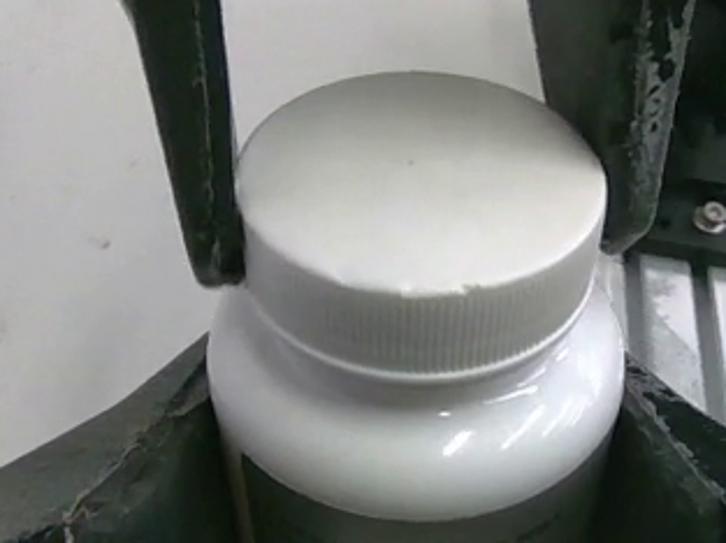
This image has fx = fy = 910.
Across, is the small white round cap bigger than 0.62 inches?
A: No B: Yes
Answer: B: Yes
